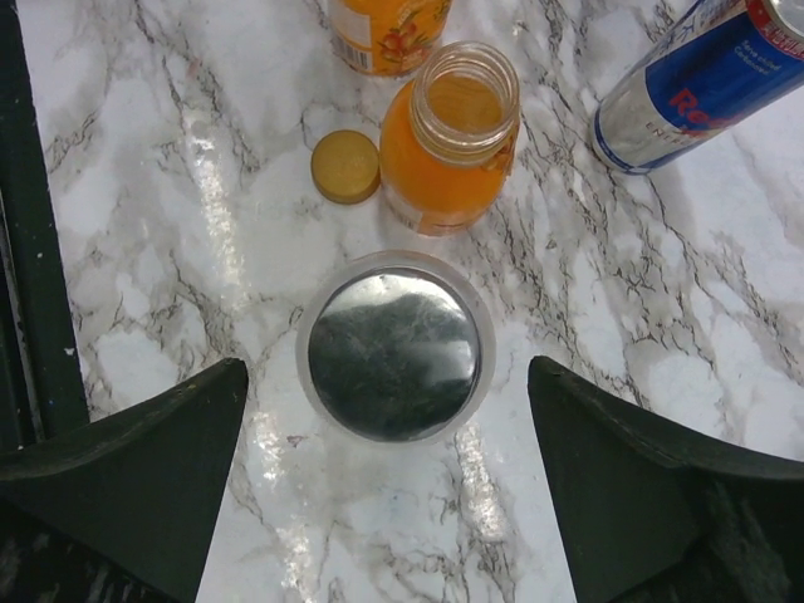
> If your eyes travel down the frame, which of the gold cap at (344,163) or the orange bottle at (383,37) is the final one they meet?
the gold cap
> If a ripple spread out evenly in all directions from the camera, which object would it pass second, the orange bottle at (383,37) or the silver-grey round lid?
the orange bottle
